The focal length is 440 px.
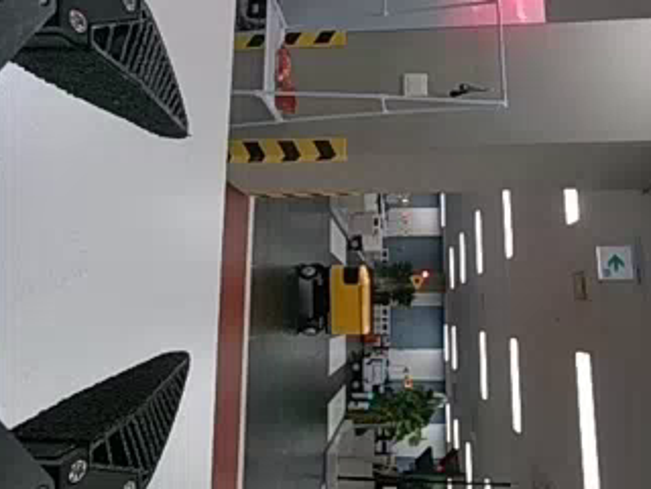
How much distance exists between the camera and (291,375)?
15.041ft

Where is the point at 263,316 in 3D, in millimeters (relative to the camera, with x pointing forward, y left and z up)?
(3643, 494, -586)

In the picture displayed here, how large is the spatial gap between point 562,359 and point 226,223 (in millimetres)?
3633

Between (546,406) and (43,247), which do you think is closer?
(43,247)

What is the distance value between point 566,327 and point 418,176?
271.0 cm

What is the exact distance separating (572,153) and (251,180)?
1.854m

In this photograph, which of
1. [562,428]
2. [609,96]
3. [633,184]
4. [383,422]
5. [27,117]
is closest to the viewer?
[27,117]

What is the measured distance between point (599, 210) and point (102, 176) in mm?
3901

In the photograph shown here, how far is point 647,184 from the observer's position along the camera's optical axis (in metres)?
2.594

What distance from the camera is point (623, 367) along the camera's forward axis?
305.3 cm

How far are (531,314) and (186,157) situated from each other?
558.8 cm

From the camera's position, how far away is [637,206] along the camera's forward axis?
284.4cm

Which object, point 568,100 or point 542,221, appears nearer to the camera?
point 568,100

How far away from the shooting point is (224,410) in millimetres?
2777

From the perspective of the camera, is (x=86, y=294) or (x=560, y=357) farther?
(x=560, y=357)

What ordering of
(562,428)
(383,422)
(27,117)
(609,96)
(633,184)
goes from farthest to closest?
(383,422) > (562,428) > (633,184) > (609,96) > (27,117)

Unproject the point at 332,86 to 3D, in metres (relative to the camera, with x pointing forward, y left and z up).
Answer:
(2.365, -0.042, 0.845)

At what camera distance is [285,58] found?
2211mm

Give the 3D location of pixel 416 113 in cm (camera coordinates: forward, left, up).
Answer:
(226.3, -47.4, 68.3)

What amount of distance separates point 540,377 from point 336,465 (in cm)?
324.7

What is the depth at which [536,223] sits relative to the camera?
518.9 cm

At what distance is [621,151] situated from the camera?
2.155 m

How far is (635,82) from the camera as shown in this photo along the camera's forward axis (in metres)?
2.082
